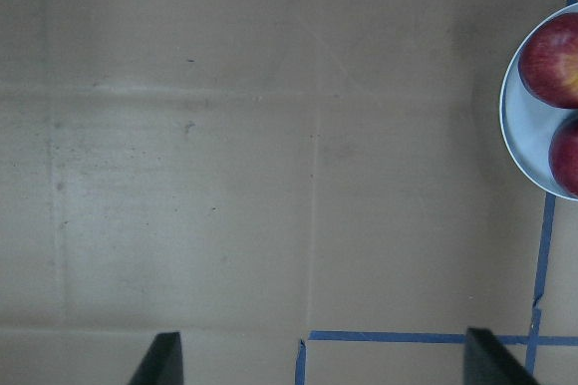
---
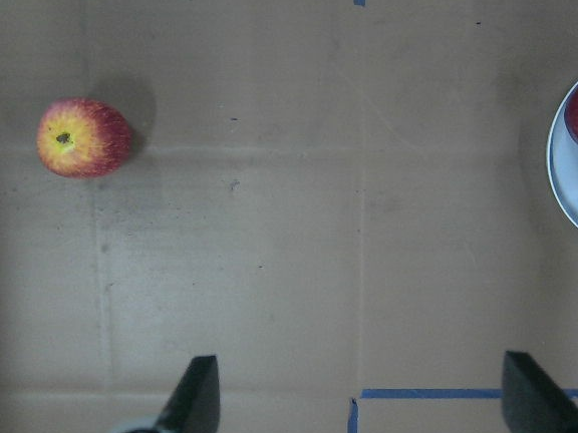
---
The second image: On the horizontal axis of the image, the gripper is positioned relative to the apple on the right.
